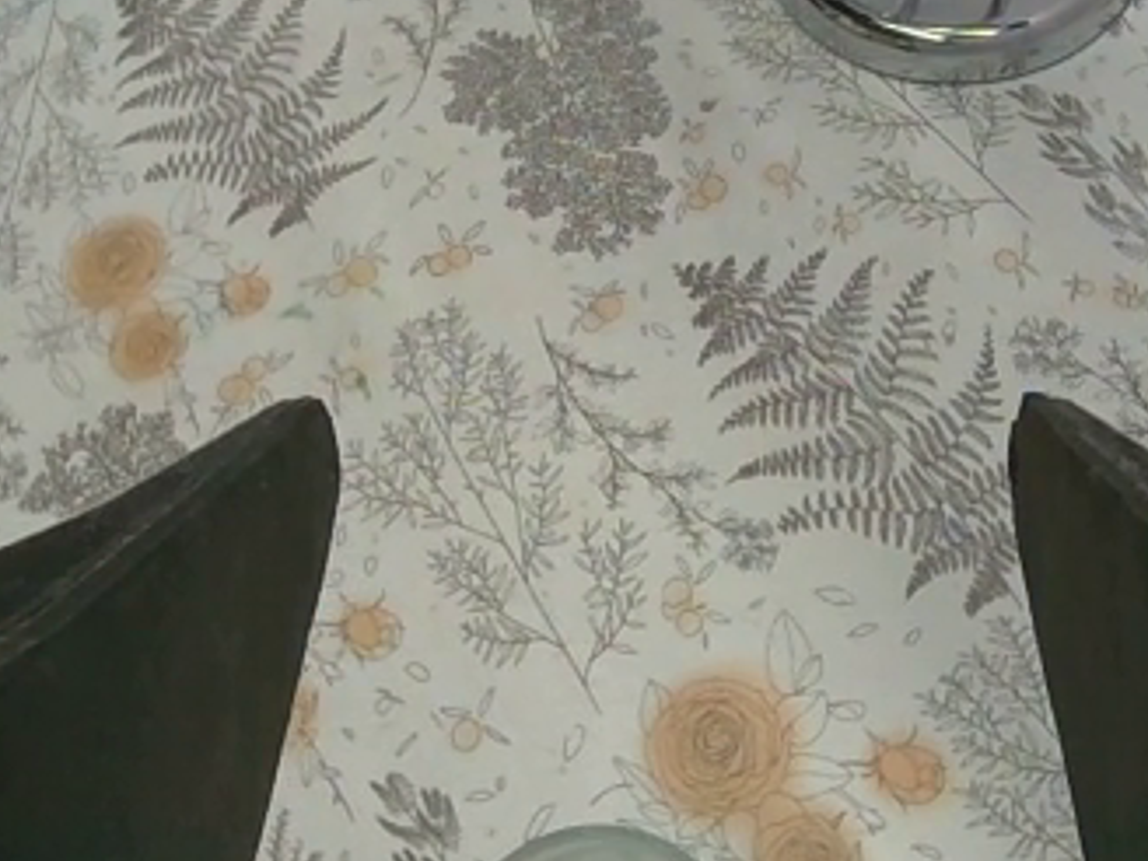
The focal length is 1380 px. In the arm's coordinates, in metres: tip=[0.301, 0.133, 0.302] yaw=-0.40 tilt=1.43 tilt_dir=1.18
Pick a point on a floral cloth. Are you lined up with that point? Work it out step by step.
Floral cloth: at (407, 106)
Spot straight below the gripper: (783, 846)
Offset right in the picture ≈ -0.137 m
Offset up in the picture ≈ 0.271 m
Picture right, in the arm's axes = (cos(yaw), sin(yaw)) = (cos(-0.40), sin(-0.40)) = (0.921, -0.389)
Picture up, in the arm's axes = (-sin(yaw), cos(yaw)) = (0.389, 0.921)
Move = offset right × picture right + offset up × picture up = -0.137 × (0.921, -0.389) + 0.271 × (0.389, 0.921) = (-0.021, 0.303) m
New position = tip + move = (0.301, 0.133) + (-0.021, 0.303) = (0.280, 0.436) m
Distance to move = √((-0.021)² + 0.303²) = 0.304 m
Lined up (within 0.02 m)? 0.304 ≥ 0.02, so no
